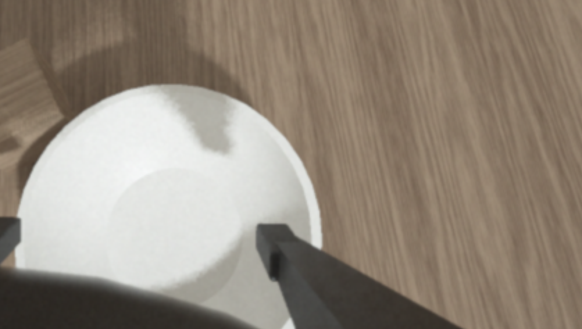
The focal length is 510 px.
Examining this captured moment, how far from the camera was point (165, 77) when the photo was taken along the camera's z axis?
21.0 cm

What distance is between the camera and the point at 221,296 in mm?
188

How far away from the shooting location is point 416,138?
0.215m

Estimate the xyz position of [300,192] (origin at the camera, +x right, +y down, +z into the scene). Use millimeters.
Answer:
(2, 9, 174)

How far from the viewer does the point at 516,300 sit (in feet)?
0.672

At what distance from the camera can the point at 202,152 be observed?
0.195m

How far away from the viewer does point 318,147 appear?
0.688 feet

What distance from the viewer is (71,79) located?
205mm

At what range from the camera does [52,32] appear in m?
0.209
